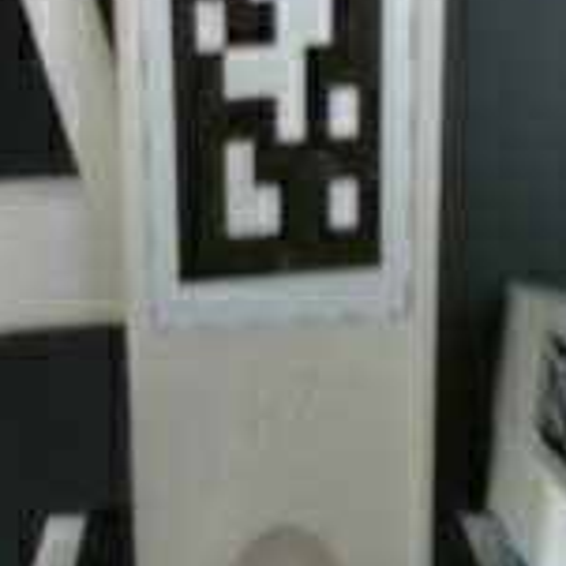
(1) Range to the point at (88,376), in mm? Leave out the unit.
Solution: 210
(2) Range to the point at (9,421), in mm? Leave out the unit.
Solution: 208
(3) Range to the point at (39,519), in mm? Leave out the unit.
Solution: 213
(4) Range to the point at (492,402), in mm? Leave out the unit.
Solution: 228
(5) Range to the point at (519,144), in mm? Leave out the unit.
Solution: 221
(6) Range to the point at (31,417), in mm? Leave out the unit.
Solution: 209
